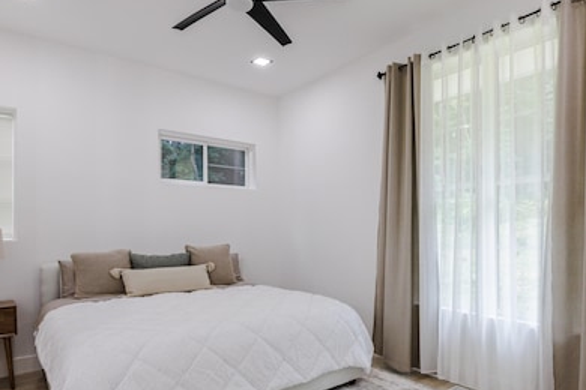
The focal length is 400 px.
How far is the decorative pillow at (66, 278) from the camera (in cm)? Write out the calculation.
Edge pixels: (65, 259), (66, 297)
Actual size ≈ 31.1 cm
Size in pixels = √((66 − 65)² + (297 − 259)²) = 38 px
Depth = focal length × actual size / size in pixels = 400 × 31.1 / 38 = 327.4 cm
